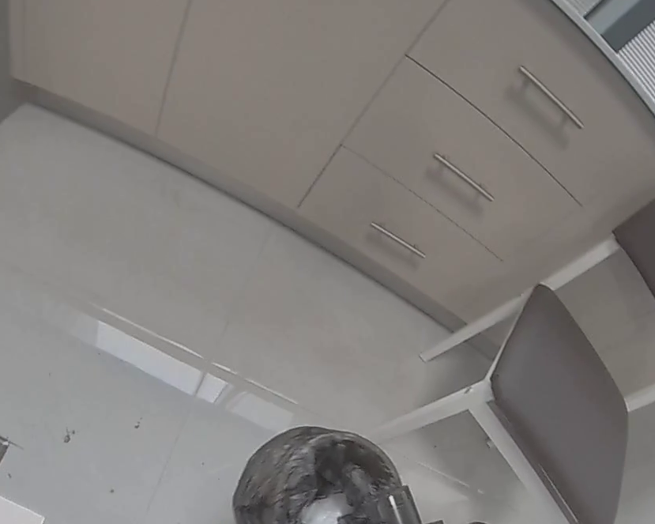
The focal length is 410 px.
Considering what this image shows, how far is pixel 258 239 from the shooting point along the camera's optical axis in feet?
3.489

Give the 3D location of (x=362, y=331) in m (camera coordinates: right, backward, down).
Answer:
(0.092, -1.066, 0.178)

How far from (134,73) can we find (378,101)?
50.3 cm

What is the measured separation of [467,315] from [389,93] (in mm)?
628

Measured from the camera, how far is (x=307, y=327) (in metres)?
0.985

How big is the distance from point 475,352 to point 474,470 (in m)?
0.380

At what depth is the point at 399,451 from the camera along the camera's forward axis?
3.030 feet

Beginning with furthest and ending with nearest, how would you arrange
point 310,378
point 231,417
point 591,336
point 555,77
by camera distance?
point 591,336, point 310,378, point 231,417, point 555,77

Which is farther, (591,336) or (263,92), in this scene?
(591,336)

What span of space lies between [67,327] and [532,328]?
86.0cm

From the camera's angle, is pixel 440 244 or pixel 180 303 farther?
pixel 440 244

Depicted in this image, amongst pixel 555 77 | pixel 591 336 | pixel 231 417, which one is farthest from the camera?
pixel 591 336

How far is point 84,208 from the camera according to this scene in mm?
868

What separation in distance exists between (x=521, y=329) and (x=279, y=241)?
646mm

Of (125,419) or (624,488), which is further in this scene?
(624,488)

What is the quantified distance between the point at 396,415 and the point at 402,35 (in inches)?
32.11

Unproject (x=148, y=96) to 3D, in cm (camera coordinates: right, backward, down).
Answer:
(-37.7, -86.2, -38.4)

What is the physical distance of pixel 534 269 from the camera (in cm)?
93.9

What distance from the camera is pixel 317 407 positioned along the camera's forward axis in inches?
34.40

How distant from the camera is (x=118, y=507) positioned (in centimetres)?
56.1

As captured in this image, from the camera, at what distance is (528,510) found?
3.421ft

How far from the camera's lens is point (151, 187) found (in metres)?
0.992

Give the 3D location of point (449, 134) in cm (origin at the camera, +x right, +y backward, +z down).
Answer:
(22.8, -78.8, -24.6)
